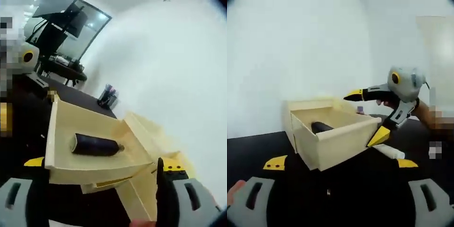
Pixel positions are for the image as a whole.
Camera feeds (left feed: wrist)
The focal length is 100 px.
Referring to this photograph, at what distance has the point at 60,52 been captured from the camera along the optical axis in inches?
68.75

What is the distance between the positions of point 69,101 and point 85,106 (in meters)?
0.091

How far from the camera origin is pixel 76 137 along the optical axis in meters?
0.149

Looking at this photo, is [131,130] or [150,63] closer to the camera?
[131,130]

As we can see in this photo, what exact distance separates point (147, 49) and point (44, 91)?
70.0 cm

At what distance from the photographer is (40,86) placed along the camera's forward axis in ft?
0.555

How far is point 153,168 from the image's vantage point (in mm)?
203

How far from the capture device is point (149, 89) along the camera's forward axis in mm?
504

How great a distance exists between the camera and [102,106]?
625 mm

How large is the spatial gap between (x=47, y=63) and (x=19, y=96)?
0.889 meters

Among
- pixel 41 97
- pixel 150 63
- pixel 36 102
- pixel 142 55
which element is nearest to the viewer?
pixel 41 97

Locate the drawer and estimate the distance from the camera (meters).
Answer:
(91, 120), 0.207 meters

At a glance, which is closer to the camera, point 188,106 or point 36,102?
point 36,102

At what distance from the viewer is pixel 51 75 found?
181.4cm

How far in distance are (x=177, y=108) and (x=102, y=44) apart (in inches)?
58.24

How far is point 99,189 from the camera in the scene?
152mm

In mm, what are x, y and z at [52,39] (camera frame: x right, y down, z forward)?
(-561, -723, 635)

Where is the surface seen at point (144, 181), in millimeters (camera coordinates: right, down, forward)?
(87, 175, 210)
